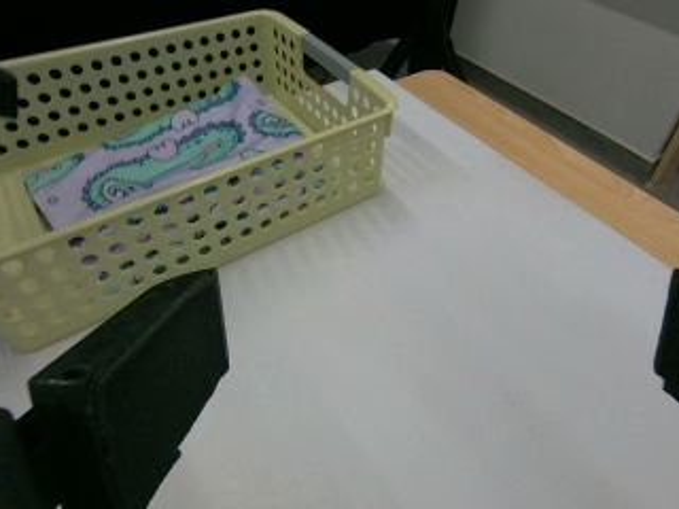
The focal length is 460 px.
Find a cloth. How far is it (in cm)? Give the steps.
Pixel: (160, 153)
Opposite edges: (32, 197), (273, 107)
Size in the image = √((273 − 32)² + (197 − 107)²) = 257 px
True size ≈ 18.6 cm
Depth = focal length × true size / size in the image = 460 × 18.6 / 257 = 33.3 cm
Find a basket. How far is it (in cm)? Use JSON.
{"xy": [172, 227], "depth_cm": 28.1}
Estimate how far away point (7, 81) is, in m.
0.222
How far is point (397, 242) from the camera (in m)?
0.348
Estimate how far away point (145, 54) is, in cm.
38.7
